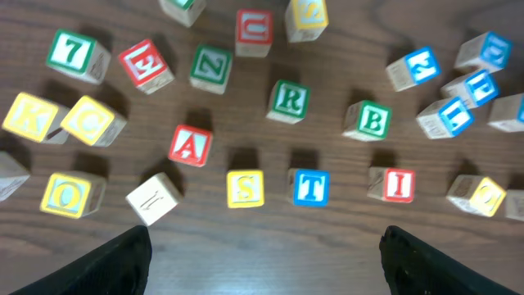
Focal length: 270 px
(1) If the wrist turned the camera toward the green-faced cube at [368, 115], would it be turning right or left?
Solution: right
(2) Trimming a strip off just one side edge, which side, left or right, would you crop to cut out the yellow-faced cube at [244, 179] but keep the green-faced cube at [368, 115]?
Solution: left
